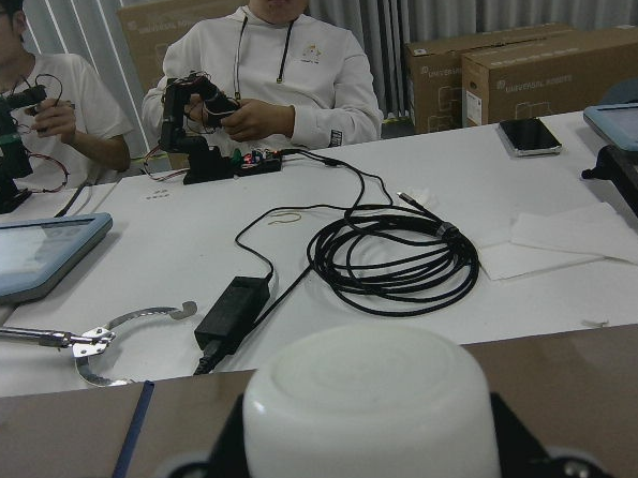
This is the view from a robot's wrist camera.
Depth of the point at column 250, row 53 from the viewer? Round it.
About 127 centimetres.
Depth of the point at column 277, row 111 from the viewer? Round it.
About 115 centimetres.
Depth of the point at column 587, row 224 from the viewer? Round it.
About 66 centimetres.
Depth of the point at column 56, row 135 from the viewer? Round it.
About 116 centimetres.
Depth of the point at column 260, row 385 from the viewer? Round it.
About 12 centimetres.
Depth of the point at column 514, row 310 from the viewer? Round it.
About 55 centimetres.
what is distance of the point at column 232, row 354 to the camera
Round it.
Estimated at 56 centimetres.
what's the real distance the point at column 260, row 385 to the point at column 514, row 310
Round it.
Approximately 49 centimetres.
